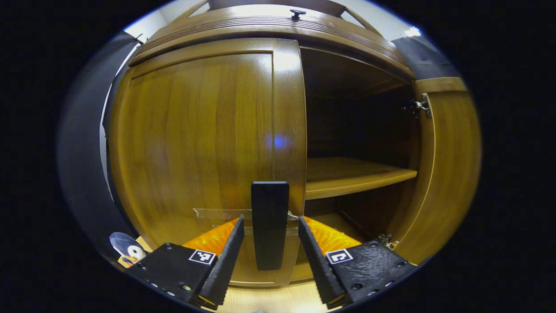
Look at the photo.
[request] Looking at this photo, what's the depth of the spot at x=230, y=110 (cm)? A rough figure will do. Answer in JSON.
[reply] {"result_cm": 12}
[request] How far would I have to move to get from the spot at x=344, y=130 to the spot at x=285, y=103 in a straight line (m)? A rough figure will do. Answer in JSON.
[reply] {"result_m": 0.42}
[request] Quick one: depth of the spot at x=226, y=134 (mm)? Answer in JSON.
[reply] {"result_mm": 126}
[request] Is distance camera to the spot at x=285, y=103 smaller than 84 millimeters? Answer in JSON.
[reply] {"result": false}
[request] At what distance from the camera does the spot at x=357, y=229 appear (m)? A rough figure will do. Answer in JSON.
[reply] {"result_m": 0.37}
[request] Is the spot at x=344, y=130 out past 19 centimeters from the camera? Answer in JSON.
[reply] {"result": true}
